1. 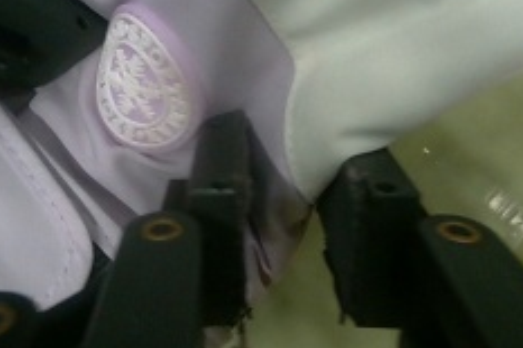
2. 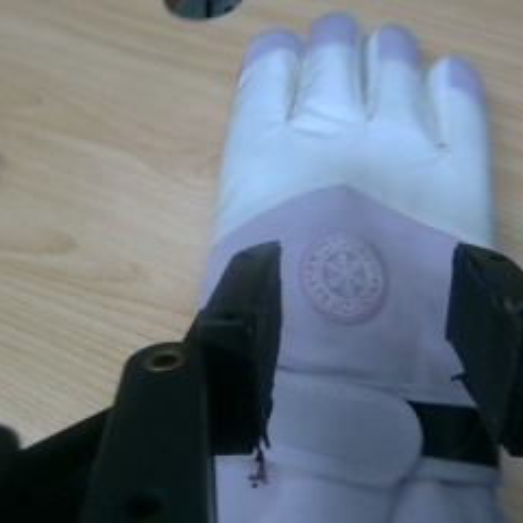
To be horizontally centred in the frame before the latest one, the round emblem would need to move right.
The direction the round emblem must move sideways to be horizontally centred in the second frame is left.
